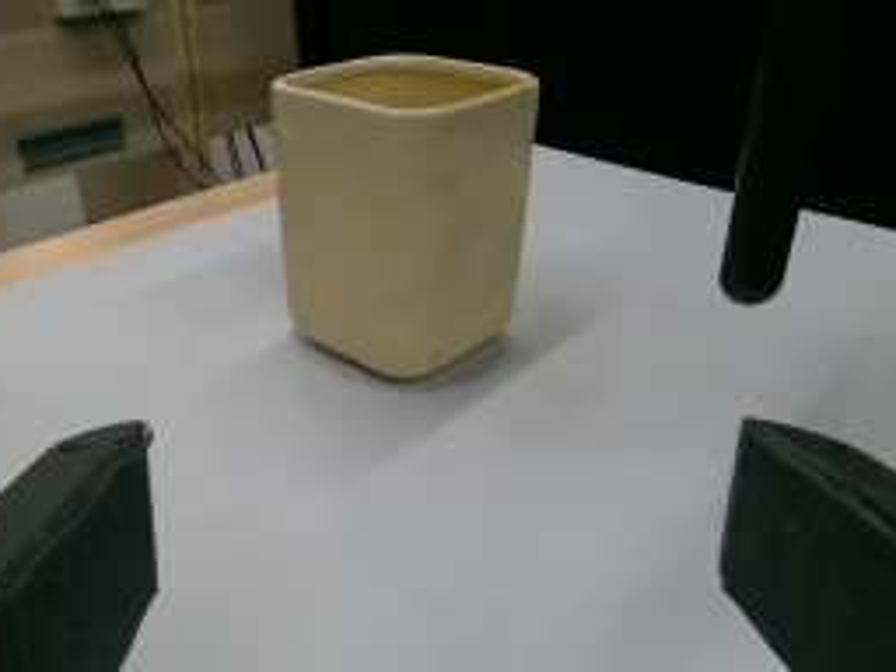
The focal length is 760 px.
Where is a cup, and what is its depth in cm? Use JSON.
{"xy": [411, 211], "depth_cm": 26.5}
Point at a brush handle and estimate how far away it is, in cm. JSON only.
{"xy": [757, 194], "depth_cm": 19.1}
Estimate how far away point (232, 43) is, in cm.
153.5
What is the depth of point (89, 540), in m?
0.079
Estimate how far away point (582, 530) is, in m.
0.243
